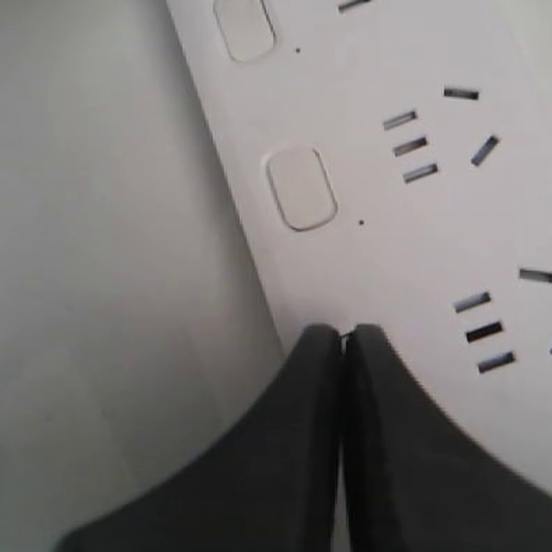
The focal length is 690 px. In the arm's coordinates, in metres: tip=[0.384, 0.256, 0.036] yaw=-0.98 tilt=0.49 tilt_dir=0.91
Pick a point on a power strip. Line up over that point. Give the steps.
Power strip: pixel (317, 100)
Going straight down, the gripper lands at: (369, 375)
Offset right in the picture ≈ -0.012 m
Offset up in the picture ≈ 0.066 m
Picture right, in the arm's axes = (cos(yaw), sin(yaw)) = (cos(-0.98), sin(-0.98)) = (0.557, -0.830)
Picture up, in the arm's axes = (-sin(yaw), cos(yaw)) = (0.830, 0.557)
Move = offset right × picture right + offset up × picture up = -0.012 × (0.557, -0.830) + 0.066 × (0.830, 0.557) = (0.048, 0.047) m
New position = tip + move = (0.384, 0.256) + (0.048, 0.047) = (0.432, 0.303) m
Distance to move = √(0.048² + 0.047²) = 0.067 m
Lined up before the move (within 0.02 m)? 0.067 ≥ 0.02, so no
